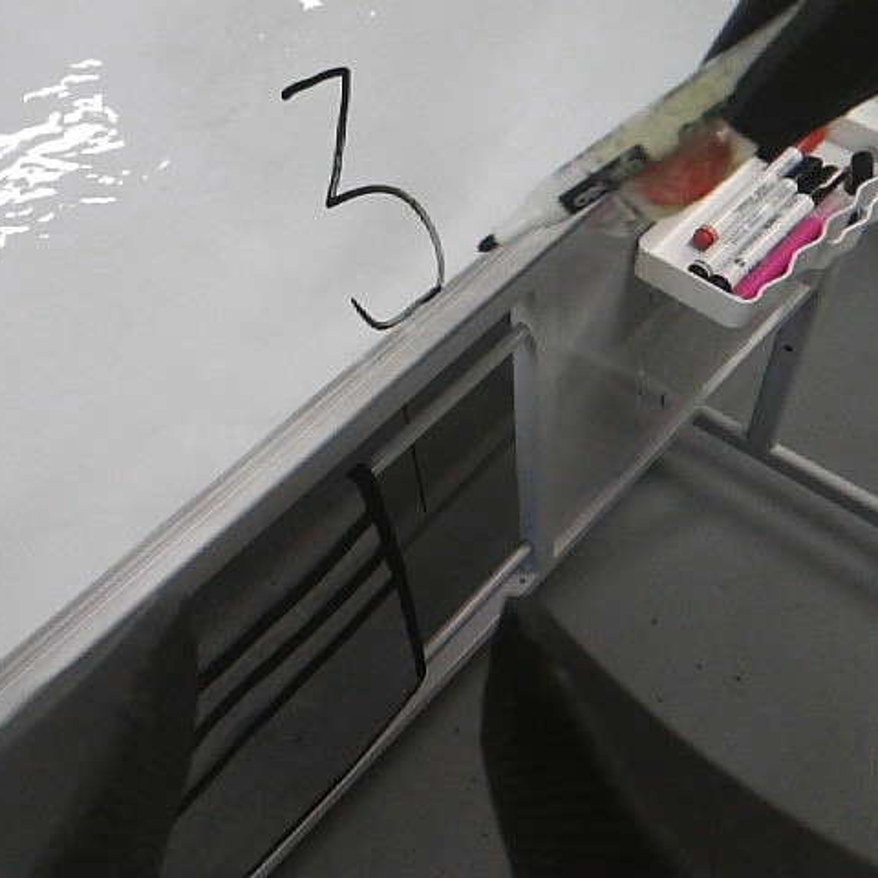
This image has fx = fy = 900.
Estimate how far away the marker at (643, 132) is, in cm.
26.5
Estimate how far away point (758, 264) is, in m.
0.577
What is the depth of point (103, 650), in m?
0.346
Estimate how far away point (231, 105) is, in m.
0.347
